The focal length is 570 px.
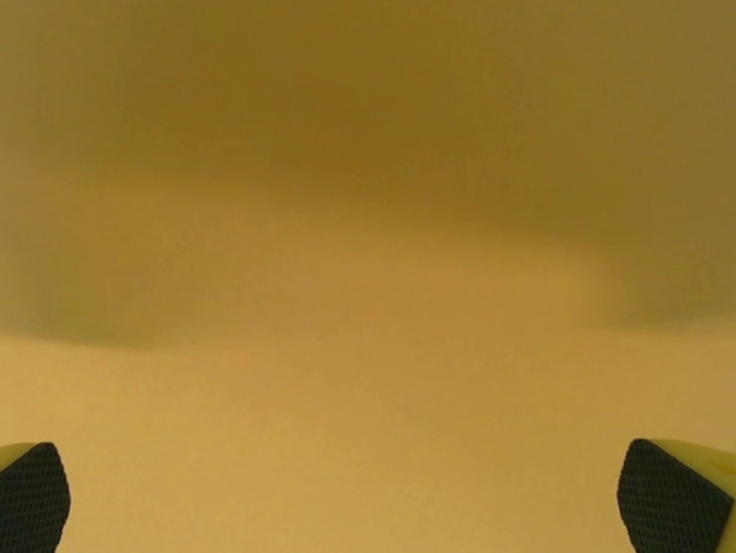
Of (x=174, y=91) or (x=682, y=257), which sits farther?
(x=682, y=257)

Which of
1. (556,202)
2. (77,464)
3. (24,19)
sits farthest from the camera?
(77,464)

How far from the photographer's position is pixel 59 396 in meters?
0.12

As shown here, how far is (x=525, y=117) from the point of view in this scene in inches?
3.76

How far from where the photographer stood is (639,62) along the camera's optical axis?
93 millimetres

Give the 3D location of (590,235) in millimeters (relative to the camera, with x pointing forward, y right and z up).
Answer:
(107, 41, 8)

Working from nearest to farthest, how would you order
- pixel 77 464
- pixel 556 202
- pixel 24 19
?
pixel 24 19 → pixel 556 202 → pixel 77 464

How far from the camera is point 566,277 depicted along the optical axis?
0.11 m

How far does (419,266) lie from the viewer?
108 millimetres

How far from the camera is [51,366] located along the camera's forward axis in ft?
0.38

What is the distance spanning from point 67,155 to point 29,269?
0.96 inches

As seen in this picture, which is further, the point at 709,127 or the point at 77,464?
the point at 77,464

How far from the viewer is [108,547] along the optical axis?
14.3 centimetres

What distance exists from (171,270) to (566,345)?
0.260 ft

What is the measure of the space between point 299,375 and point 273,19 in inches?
2.71

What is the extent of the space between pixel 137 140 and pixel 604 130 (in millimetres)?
78

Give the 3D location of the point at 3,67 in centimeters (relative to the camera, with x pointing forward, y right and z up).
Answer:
(8.6, -5.8, 3.3)

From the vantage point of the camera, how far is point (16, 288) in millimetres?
105

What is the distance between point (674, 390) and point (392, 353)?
2.40 inches

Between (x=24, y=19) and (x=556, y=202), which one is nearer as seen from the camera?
(x=24, y=19)

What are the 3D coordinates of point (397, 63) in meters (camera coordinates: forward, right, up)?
(0.090, 0.005, 0.034)

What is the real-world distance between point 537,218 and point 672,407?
57 millimetres

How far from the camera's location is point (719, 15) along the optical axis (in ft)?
0.30
